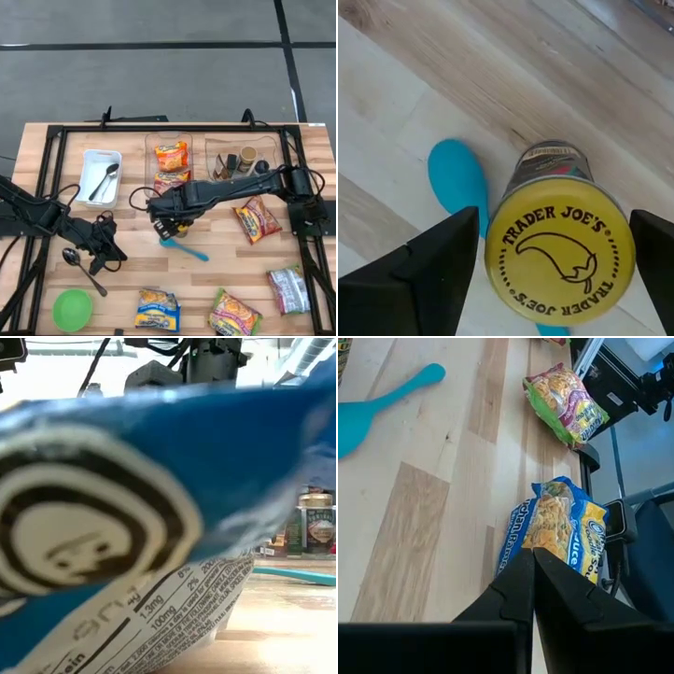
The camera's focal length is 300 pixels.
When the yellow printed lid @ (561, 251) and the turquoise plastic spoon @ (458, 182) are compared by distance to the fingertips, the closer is the yellow printed lid.
